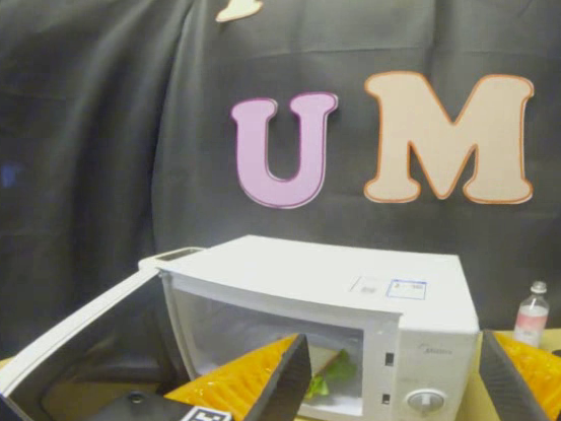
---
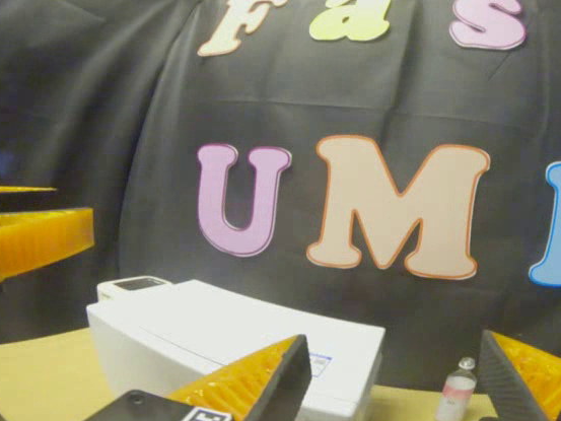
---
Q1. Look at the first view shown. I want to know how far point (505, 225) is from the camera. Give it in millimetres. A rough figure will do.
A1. The range from the camera to point (505, 225) is 545 mm.

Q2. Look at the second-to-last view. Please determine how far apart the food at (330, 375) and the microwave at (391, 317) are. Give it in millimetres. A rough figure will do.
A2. A string stretched from the food at (330, 375) to the microwave at (391, 317) would measure 225 mm.

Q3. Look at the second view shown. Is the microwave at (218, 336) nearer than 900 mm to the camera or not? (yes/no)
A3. yes

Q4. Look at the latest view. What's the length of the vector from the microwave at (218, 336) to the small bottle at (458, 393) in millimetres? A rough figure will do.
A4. The actual distance between the microwave at (218, 336) and the small bottle at (458, 393) is close to 441 mm.

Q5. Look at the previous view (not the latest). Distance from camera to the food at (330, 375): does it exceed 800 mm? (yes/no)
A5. no

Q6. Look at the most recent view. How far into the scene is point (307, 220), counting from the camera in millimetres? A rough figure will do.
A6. Relative to the camera, point (307, 220) sits at a depth of 726 mm.

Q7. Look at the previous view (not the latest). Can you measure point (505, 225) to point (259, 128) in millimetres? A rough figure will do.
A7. Between point (505, 225) and point (259, 128), the distance is 641 mm.

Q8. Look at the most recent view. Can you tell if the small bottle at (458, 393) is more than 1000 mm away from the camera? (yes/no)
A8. no

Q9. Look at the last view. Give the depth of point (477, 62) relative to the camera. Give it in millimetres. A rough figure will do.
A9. From the lens, point (477, 62) is about 556 mm away.

